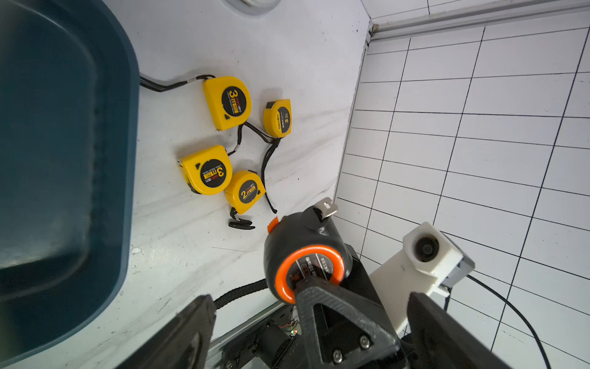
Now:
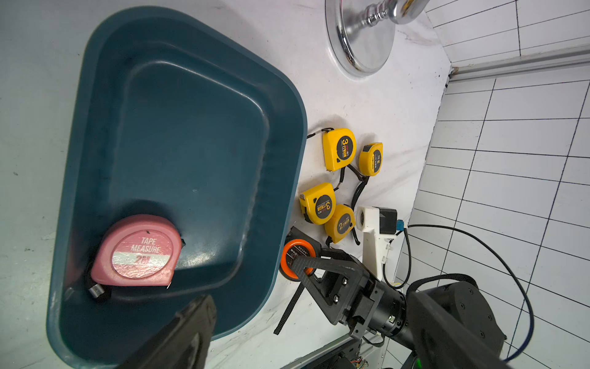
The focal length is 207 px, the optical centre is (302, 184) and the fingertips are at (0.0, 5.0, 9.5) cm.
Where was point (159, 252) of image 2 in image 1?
out of view
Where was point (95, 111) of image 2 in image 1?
out of view
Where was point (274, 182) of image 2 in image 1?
[111, 141]
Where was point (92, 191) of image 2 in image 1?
out of view
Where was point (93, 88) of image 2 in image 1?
out of view
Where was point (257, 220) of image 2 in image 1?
[102, 196]
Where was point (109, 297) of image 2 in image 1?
out of view
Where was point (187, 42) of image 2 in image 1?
out of view
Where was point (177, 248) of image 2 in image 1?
out of view
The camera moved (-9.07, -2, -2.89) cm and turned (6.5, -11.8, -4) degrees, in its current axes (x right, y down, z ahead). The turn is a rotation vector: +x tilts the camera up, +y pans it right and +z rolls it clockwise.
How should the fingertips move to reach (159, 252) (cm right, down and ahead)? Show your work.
Same point in image 1: out of view, so can't triangulate
Depth by eye: about 19.0 cm
Right of the camera: about -13.2 cm
Down from the camera: about 5.8 cm
From the fingertips = (right, down, depth) - fingertips = (-13.2, 5.8, 19.0) - (0.0, 5.0, 9.5) = (-13.2, 0.8, 9.5) cm
Would closing now pinch that exact spot? no
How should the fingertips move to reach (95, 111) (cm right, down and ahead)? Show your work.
Same point in image 1: out of view, so can't triangulate
Depth by eye: about 14.0 cm
Right of the camera: about -14.1 cm
Down from the camera: about -4.7 cm
From the fingertips = (right, down, depth) - fingertips = (-14.1, -4.7, 14.0) - (0.0, 5.0, 9.5) = (-14.1, -9.7, 4.5) cm
Would closing now pinch that exact spot? no
